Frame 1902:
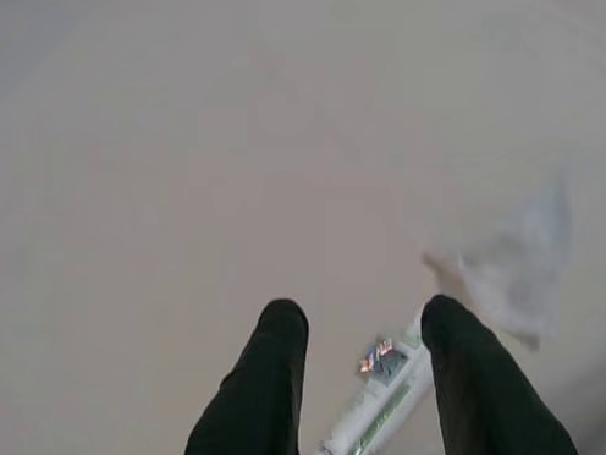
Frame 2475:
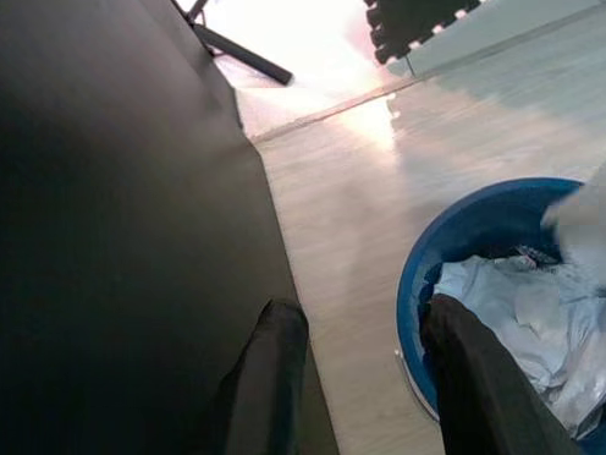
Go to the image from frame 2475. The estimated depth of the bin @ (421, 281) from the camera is 0.58 m.
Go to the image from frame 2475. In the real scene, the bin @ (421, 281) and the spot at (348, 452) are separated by 0.30 m, point to point.
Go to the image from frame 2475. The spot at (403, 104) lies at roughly 0.89 m from the camera.
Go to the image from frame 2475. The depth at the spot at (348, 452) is 0.71 m.
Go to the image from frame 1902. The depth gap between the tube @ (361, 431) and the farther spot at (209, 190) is 0.16 m.
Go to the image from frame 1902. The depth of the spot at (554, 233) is 0.34 m.
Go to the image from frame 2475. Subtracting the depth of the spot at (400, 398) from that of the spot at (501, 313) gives -0.14 m.
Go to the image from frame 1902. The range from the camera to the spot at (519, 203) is 0.37 m.
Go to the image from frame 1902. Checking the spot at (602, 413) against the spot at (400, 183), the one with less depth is the spot at (602, 413).
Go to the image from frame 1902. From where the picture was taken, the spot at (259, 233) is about 0.39 m away.
